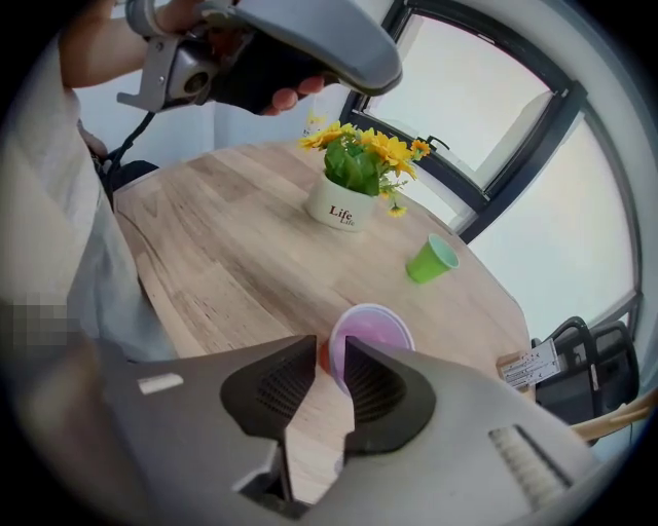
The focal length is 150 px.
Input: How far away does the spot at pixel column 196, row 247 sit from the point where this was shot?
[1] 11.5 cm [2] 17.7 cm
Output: 2
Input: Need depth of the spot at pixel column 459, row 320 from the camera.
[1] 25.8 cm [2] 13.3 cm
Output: 1
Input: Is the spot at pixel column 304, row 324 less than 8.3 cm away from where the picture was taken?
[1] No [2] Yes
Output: 1
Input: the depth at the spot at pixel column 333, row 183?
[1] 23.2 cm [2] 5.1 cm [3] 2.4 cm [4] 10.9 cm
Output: 1
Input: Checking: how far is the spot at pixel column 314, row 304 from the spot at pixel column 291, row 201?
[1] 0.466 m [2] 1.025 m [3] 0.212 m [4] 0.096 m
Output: 3
